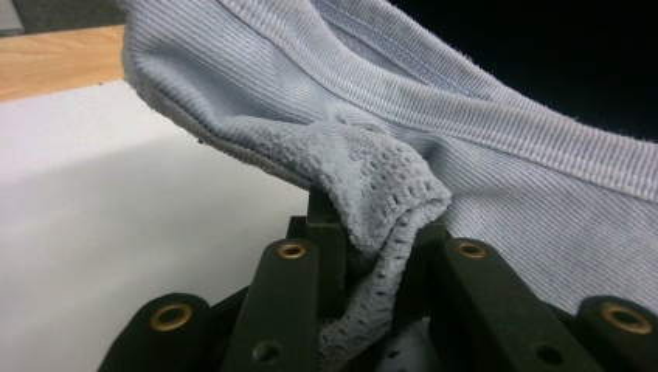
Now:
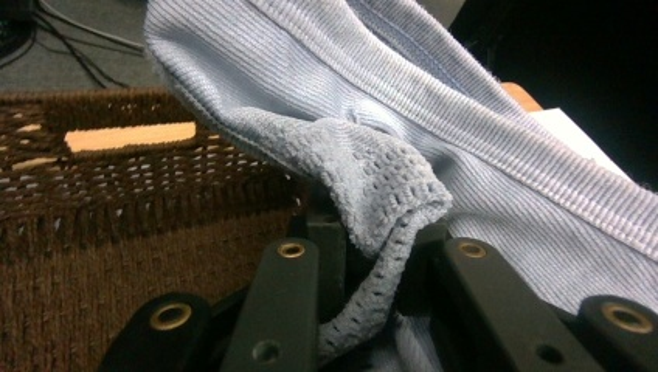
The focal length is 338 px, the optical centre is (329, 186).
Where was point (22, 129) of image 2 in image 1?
out of view
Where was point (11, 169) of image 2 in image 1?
out of view
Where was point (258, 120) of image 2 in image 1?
moved
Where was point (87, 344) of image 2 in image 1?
out of view
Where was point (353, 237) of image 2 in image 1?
moved
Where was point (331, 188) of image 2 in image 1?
moved
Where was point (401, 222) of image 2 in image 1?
moved
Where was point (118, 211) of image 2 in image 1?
out of view
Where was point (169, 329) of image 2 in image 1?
on the gripper
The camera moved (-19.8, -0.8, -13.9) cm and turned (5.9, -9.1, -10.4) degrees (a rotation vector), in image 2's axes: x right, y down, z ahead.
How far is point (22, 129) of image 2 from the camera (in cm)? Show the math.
Same point in image 1: out of view, so can't triangulate
Depth by eye ≈ 19.8 cm
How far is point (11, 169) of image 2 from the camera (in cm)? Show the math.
Same point in image 1: out of view, so can't triangulate
Depth by eye ≈ 21.6 cm
